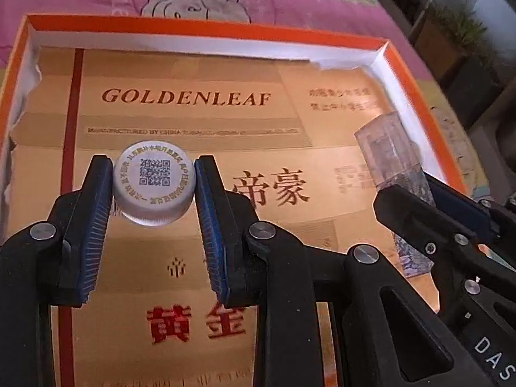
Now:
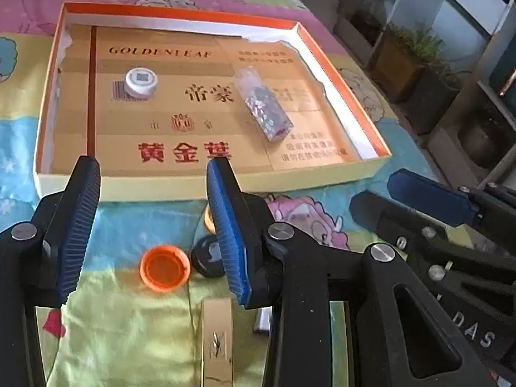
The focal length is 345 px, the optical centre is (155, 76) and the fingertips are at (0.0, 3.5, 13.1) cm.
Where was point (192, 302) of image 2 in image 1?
out of view
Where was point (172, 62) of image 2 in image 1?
[209, 120]
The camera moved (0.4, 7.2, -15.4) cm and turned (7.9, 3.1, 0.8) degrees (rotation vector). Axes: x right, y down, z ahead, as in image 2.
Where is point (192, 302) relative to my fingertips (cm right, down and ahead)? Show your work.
Same point in image 1: out of view, so can't triangulate
Estimated depth ≈ 17.9 cm
Right of the camera ≈ 2.3 cm
Down from the camera ≈ 14.0 cm
Offset = (right, down, depth) - fingertips = (2.3, 14.0, 17.9) - (0.0, 3.5, 13.1) = (2.3, 10.5, 4.8) cm
Is that point where the fingertips would close? no
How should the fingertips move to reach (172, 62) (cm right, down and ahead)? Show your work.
Same point in image 1: (209, 120)
Lens distortion: small
Without the rotation = (209, 120) rotated by (-7.9, -3.1, -0.8) degrees = (192, 168)
Parallax in y = 168 - 62 = 106 px
Pixels from centre = 168 - 76 = 92 px
Depth = (focal length * move down - pixels from centre * move ahead) / parallax = (345 * 7.2 - 92 * (-15.4)) / 106 = (2484 - (-1416.8)) / 106 = 3900.8 / 106 = 36.8 cm
Right of the camera = (x - centre x) * depth / focal length = (172 - 155) * 36.8 / 345 = 1.8 cm
Down from the camera = (y - centre y) * depth / focal length = (62 - 76) * 36.8 / 345 = -1.5 cm
Offset = (right, down, depth) - fingertips = (1.8, -1.5, 36.8) - (0.0, 3.5, 13.1) = (1.8, -5.0, 23.7) cm
Is that point where the fingertips would close? no
